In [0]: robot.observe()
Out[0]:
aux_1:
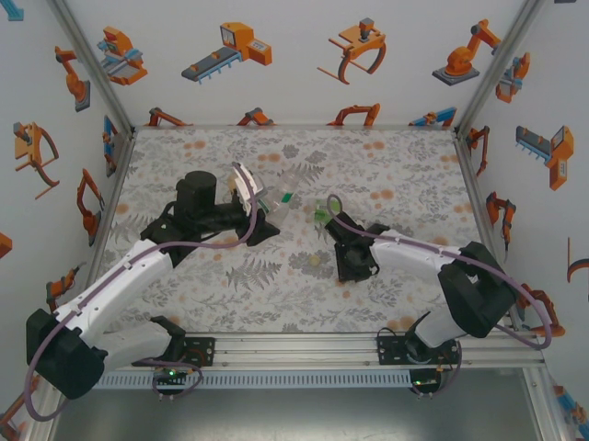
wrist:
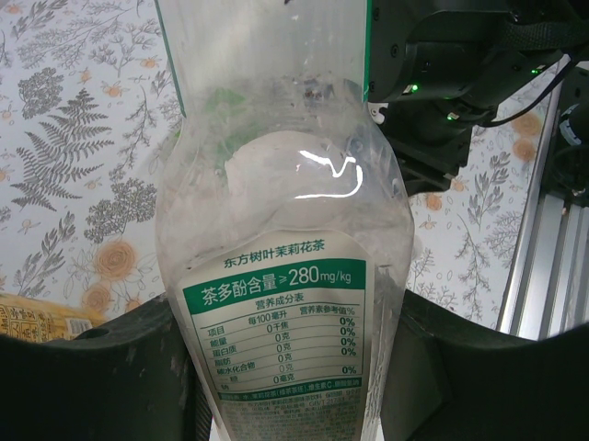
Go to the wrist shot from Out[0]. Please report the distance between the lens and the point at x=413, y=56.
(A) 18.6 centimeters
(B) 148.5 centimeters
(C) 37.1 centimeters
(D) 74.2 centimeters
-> (A)
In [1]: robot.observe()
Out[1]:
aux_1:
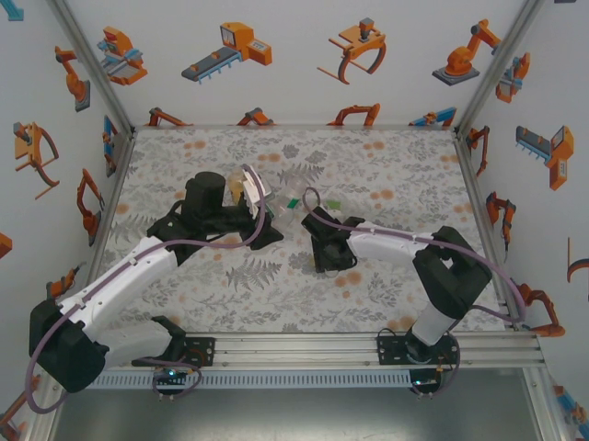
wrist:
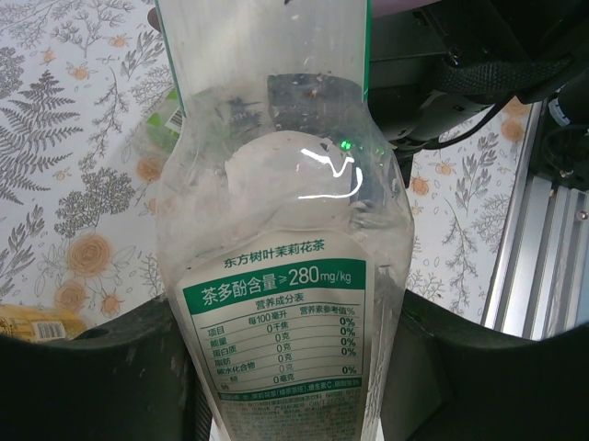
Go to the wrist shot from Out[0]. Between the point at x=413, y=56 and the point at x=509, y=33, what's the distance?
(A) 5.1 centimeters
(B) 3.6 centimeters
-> (A)
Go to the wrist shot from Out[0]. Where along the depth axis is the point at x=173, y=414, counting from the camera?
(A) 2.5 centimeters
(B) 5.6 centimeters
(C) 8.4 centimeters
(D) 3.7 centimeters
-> (C)
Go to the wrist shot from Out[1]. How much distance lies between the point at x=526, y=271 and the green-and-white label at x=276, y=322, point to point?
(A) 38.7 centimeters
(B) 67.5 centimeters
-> (A)
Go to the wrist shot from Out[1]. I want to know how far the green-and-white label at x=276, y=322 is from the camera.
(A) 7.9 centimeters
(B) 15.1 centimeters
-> (A)
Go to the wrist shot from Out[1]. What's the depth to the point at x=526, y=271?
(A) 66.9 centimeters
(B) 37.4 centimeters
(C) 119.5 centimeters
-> (B)
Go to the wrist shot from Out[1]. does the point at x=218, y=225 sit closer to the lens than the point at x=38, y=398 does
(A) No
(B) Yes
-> (A)
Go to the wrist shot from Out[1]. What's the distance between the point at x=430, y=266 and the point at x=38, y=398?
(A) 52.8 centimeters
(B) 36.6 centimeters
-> (B)
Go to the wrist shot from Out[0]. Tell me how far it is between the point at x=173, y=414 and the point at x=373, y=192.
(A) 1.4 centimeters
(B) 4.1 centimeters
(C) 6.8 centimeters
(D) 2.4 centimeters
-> (C)
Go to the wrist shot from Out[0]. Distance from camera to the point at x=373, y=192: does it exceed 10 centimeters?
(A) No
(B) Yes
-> (A)
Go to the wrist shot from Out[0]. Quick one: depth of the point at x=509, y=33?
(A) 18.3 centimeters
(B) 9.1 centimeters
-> (A)
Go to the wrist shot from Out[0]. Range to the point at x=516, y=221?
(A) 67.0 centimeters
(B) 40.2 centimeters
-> (B)
